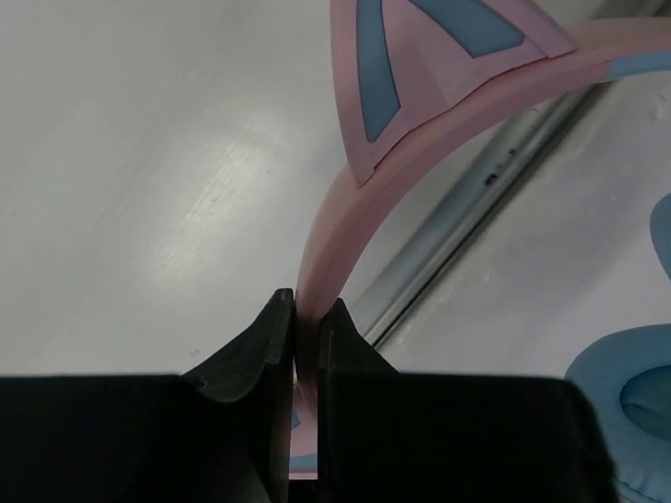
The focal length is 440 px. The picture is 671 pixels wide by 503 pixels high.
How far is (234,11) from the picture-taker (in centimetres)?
30.3

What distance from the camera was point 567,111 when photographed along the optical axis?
33.6 cm

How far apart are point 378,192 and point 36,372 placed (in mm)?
401

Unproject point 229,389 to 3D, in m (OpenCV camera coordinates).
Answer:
(-0.017, 0.022, 0.069)

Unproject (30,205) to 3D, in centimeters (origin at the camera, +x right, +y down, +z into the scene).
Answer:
(-23.6, -3.6, 33.4)

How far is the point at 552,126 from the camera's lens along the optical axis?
0.339m

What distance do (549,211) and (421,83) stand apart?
0.299 m

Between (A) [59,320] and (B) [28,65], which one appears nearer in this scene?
(B) [28,65]

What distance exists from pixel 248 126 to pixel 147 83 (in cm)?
7.7

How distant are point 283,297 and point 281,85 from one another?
231mm

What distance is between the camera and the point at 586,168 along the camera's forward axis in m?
0.344

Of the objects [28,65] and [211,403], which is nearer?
[211,403]

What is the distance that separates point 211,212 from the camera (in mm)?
343

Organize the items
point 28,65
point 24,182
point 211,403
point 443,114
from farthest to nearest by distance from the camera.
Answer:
1. point 24,182
2. point 28,65
3. point 443,114
4. point 211,403

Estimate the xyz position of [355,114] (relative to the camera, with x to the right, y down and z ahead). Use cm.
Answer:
(0.5, -3.1, 9.9)

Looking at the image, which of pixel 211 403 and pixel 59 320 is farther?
pixel 59 320

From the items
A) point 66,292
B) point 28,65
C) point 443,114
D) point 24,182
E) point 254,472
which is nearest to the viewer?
point 254,472

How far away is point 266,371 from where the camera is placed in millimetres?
79

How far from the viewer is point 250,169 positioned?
0.335 meters

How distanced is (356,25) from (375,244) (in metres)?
0.272

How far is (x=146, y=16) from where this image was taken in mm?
301

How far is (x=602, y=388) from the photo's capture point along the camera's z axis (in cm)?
17.8

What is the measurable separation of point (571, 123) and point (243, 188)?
0.840ft
